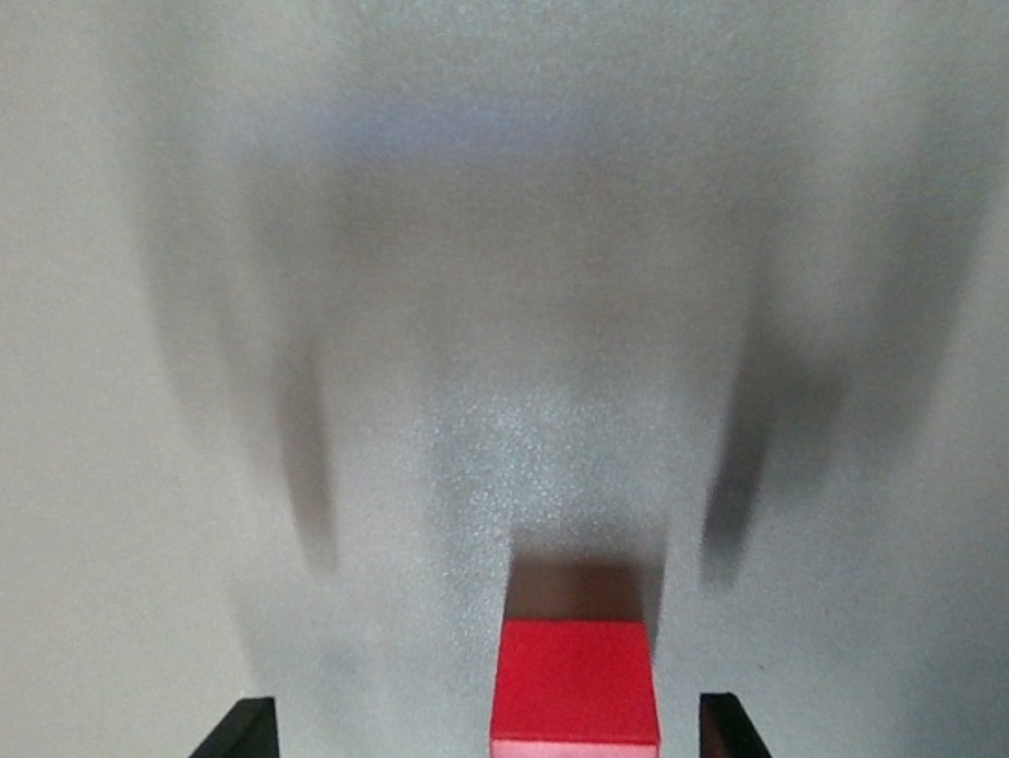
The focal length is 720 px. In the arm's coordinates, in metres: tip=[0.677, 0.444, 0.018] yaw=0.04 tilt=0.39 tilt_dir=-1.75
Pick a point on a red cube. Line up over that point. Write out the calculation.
Red cube: at (575, 729)
Going straight down, the gripper lands at: (489, 707)
Offset right in the image ≈ 0.019 m
Offset up in the image ≈ 0.008 m (measured parallel to the ground, though from here the point appears below the landing spot)
Image right, in the arm's axes = (cos(yaw), sin(yaw)) = (cos(0.04), sin(0.04)) = (0.999, 0.040)
Image up, in the arm's axes = (-sin(yaw), cos(yaw)) = (-0.040, 0.999)
Move = offset right · image right + offset up · image up = 0.019 · (0.999, 0.040) + 0.008 · (-0.040, 0.999) = (0.019, 0.009) m
Goal = tip + move = (0.677, 0.444) + (0.019, 0.009) = (0.696, 0.453) m
Distance to move = √(0.019² + 0.009²) = 0.021 m
Lined up before moving (within 0.02 m)? 0.021 ≥ 0.02, so no
